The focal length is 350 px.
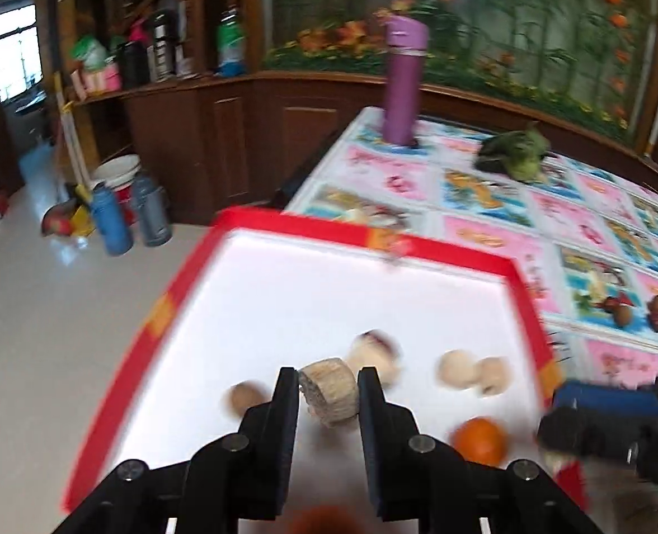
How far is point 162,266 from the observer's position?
4.495 feet

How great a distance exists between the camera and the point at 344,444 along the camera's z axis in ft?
0.529

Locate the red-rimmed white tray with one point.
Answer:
[447,254]

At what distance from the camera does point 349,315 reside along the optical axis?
234 millimetres

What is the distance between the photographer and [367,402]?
9.6 cm

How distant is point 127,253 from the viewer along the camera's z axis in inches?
56.57

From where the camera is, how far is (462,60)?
43.65 inches

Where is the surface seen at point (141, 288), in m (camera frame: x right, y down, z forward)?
(-0.771, 0.078, 1.264)

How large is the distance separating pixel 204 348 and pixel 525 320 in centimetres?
23.0

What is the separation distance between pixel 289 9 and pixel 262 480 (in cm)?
151.7

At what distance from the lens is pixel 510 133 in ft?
1.348

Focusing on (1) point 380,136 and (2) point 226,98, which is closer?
(1) point 380,136

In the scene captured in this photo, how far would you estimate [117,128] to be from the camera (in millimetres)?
1591

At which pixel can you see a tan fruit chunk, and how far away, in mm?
(329, 392), 110 mm

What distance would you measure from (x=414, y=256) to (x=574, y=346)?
0.531ft

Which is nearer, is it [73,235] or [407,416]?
[407,416]

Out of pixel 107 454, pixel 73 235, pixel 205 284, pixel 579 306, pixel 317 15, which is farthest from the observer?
pixel 73 235

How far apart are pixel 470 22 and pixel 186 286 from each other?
1394 mm

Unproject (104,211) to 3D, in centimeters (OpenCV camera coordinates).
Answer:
(-98.6, -26.6, 127.8)
